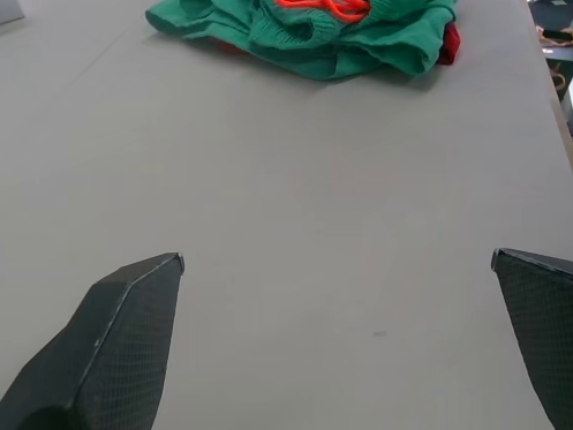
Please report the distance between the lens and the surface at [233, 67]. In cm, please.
36.9
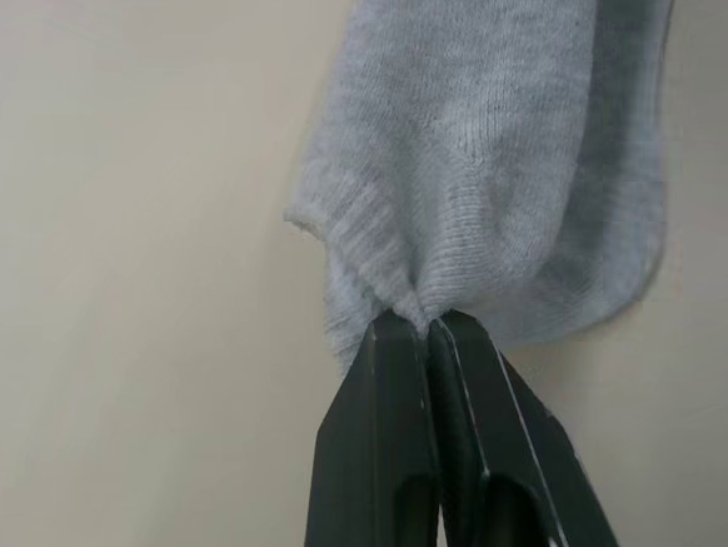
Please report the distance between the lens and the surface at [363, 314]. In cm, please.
9.0
